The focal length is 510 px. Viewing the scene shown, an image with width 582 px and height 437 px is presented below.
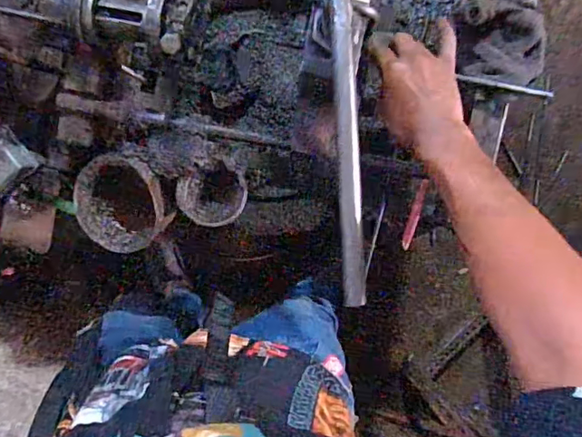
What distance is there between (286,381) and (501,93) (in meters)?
0.389

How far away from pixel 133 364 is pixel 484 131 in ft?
1.496

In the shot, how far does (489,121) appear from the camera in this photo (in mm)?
586

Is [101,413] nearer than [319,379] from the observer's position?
Yes

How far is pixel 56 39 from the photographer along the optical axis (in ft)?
1.946

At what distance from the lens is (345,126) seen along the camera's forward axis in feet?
1.325

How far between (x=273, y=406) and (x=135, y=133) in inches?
14.50

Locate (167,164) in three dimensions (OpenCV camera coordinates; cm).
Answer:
(-15.5, -6.8, 64.0)

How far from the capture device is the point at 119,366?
1.575 feet

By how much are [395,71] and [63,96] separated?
406 mm

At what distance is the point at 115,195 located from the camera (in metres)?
0.686

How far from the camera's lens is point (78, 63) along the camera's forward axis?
60.8 cm

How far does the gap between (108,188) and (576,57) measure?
4.128 ft

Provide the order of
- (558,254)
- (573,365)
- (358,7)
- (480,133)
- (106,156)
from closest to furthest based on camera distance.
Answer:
(573,365), (558,254), (358,7), (480,133), (106,156)

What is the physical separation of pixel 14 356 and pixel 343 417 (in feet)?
3.542

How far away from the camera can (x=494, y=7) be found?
21.93 inches

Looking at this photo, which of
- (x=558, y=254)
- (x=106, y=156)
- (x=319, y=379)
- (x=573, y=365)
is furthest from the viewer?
(x=106, y=156)

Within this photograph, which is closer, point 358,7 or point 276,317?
point 358,7

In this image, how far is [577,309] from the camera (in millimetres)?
328

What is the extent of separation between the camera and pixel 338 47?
397mm

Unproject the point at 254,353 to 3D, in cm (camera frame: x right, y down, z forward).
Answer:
(-3.8, 13.8, 52.4)

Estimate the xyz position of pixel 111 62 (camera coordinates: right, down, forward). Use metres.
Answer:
(-0.221, -0.193, 0.633)
